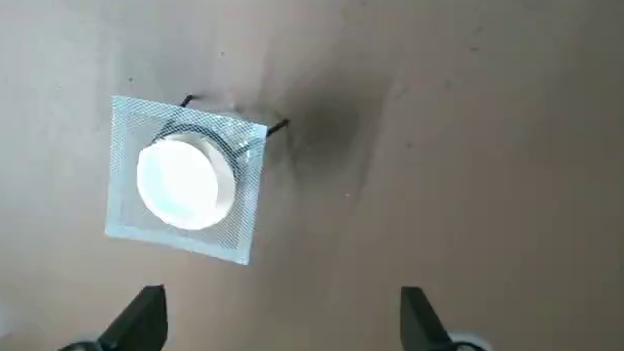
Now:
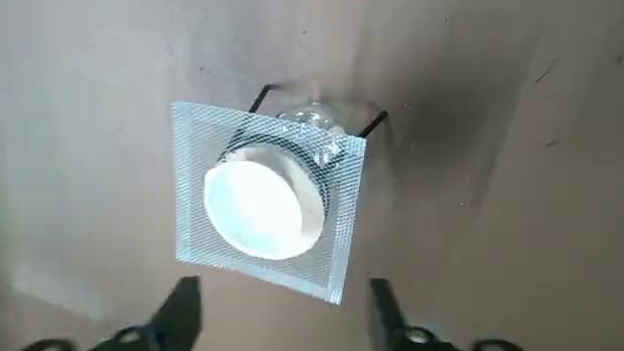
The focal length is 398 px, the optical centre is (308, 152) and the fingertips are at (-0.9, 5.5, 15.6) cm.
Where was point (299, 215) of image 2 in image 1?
[216, 189]
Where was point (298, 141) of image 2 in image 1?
[218, 131]
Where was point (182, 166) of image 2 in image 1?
[117, 150]
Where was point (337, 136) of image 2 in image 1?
[248, 127]
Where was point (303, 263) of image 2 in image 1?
[216, 231]
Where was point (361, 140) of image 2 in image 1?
[264, 128]
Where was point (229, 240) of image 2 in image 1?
[156, 214]
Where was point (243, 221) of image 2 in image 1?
[170, 193]
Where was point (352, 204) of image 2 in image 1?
[257, 180]
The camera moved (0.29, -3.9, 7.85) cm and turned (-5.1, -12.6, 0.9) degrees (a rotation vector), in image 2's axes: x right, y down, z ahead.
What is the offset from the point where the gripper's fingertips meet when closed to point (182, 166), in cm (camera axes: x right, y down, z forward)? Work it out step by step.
In image 1: (117, 150)
Lens distortion: small
With the camera's turn undone = (117, 150) rotated by (5.1, 12.6, -0.9) degrees = (215, 118)
Parallax in y = 118 − 166 = -48 px
Pixels from centre = 118 − 152 = -34 px
Depth = (focal length × move down − pixels from centre × move ahead) / parallax = (398 × (-3.9) − (-34) × 7.85) / (-48) = (-1552.2 − (-266.9)) / (-48) = -1285.3 / (-48) = 26.8 cm
Right of the camera = (x − centre x) × depth / focal length = (182 − 308) × 26.8 / 398 = -8.5 cm
Down from the camera = (y − centre y) × depth / focal length = (166 − 152) × 26.8 / 398 = 0.9 cm
Offset = (right, down, depth) − fingertips = (-8.5, 0.9, 26.8) − (-0.9, 5.5, 15.6) = (-7.6, -4.6, 11.2) cm
Would closing now pinch that exact spot? no
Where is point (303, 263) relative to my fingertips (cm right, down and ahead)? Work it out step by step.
In image 1: (216, 231)
Lens distortion: small
With the camera's turn undone = (216, 231) rotated by (5.1, 12.6, -0.9) degrees = (307, 194)
Parallax in y = 194 − 263 = -69 px
Pixels from centre = 194 − 152 = 42 px
Depth = (focal length × move down − pixels from centre × move ahead) / parallax = (398 × (-3.9) − 42 × 7.85) / (-69) = (-1552.2 − 329.7) / (-69) = -1881.9 / (-69) = 27.3 cm
Right of the camera = (x − centre x) × depth / focal length = (303 − 308) × 27.3 / 398 = -0.3 cm
Down from the camera = (y − centre y) × depth / focal length = (263 − 152) × 27.3 / 398 = 7.6 cm
Offset = (right, down, depth) − fingertips = (-0.3, 7.6, 27.3) − (-0.9, 5.5, 15.6) = (0.6, 2.1, 11.7) cm
Would closing now pinch that exact spot? no
